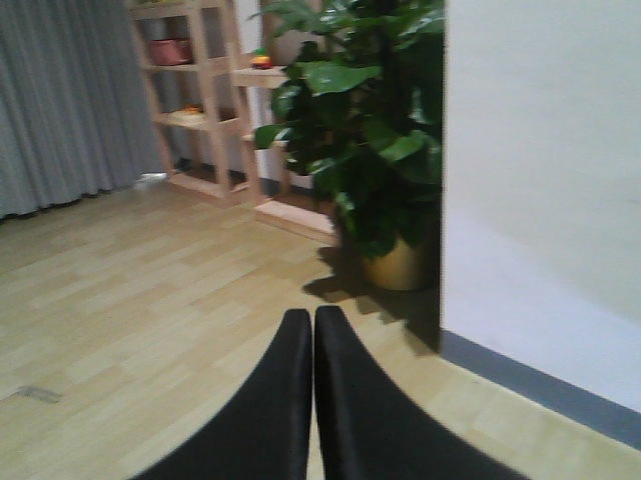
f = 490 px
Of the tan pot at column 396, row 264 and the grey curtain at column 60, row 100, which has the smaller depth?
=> The tan pot.
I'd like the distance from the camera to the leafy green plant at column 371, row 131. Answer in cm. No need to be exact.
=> 148 cm.
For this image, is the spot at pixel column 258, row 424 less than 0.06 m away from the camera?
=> No.
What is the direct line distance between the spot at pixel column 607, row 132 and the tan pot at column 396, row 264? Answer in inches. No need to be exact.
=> 37 in.
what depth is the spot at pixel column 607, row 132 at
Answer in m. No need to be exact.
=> 1.01 m.
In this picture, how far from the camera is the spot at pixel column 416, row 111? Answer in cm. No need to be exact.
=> 149 cm.
